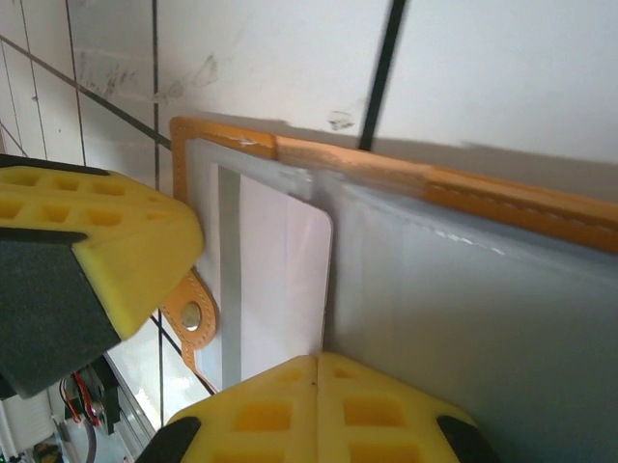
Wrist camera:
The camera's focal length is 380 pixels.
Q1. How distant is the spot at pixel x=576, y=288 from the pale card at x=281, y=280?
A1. About 6.4 cm.

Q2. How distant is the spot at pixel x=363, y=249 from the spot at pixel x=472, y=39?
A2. About 4.1 cm.

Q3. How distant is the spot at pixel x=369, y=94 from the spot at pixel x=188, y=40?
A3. About 7.3 cm.

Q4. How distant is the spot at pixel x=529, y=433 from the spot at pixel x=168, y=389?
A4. About 19.4 cm.

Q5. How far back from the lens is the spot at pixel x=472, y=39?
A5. About 6.1 cm.

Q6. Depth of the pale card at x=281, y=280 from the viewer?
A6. About 9.8 cm.

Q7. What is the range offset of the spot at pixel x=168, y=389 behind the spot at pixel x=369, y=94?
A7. About 13.3 cm.

